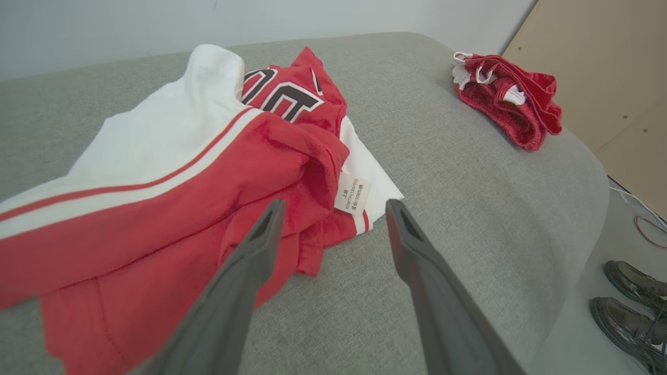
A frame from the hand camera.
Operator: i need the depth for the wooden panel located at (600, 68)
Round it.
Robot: It's roughly 33 inches from the lens.
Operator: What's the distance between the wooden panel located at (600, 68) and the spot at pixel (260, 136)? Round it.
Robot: approx 50 inches
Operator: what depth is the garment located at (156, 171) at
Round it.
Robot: Maybe 5 inches.
